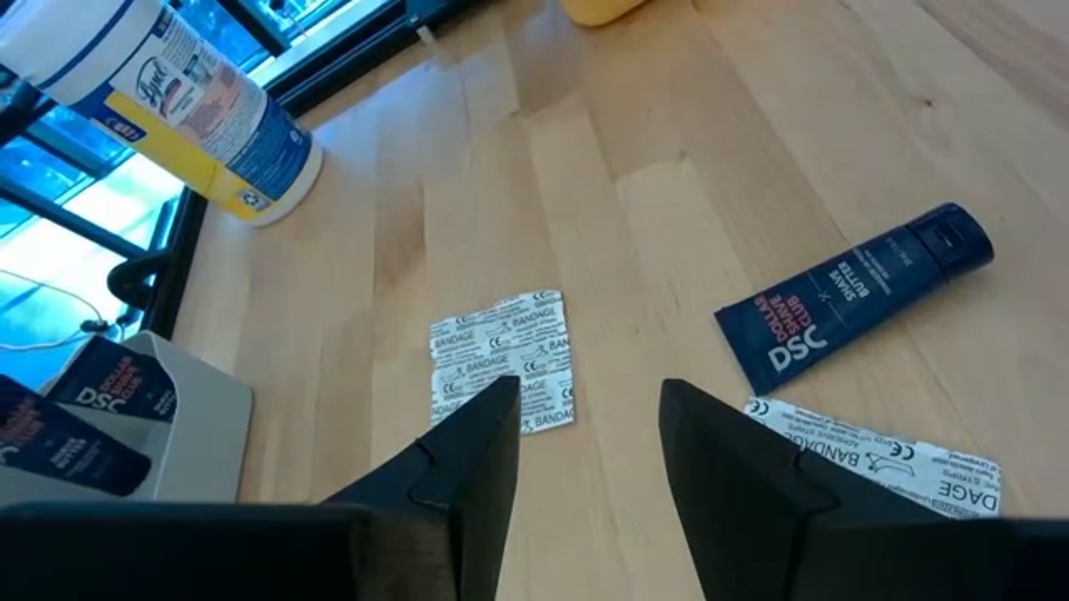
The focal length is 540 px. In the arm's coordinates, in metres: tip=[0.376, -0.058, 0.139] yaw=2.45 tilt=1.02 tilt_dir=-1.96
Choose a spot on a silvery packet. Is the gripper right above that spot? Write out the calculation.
Silvery packet: pixel (503, 361)
Going straight down, the gripper lands at: (724, 534)
Gap right in the picture ≈ -0.103 m
Gap up in the picture ≈ 0.103 m
Picture right, in the arm's axes = (cos(yaw), sin(yaw)) = (cos(2.45), sin(2.45)) = (-0.770, 0.638)
Picture up, in the arm's axes = (-sin(yaw), cos(yaw)) = (-0.638, -0.770)
Move = gap right · picture right + gap up · picture up = -0.103 · (-0.770, 0.638) + 0.103 · (-0.638, -0.770) = (0.014, -0.145) m
Goal = tip + move = (0.376, -0.058) + (0.014, -0.145) = (0.390, -0.203) m
Distance to move = √(0.014² + (-0.145)²) = 0.146 m
Lined up (within 0.02 m)? 0.146 ≥ 0.02, so no
